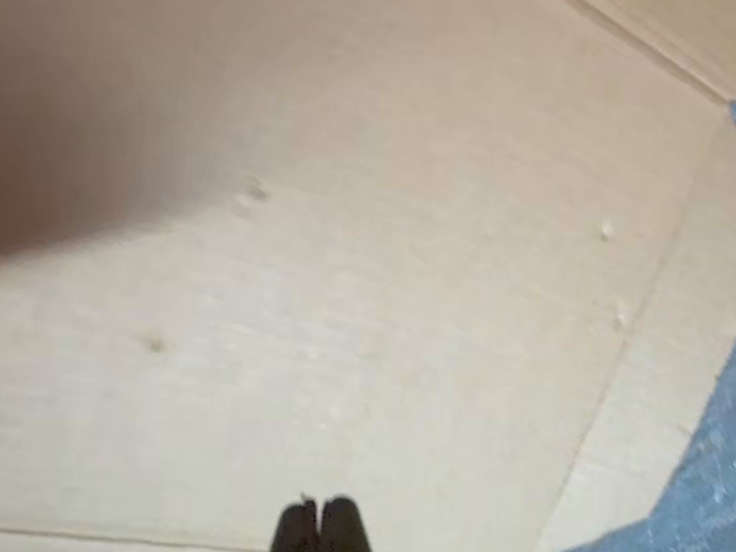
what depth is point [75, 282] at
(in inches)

Approx. 5.2 inches.

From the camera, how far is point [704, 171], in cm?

Approx. 20.7 centimeters.

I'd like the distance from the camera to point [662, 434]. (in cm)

Approx. 24.0 centimeters.

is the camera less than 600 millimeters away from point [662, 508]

Yes.

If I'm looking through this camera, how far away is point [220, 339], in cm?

Approx. 15.0 centimeters.

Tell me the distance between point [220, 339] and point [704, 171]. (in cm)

Approx. 14.6 centimeters.

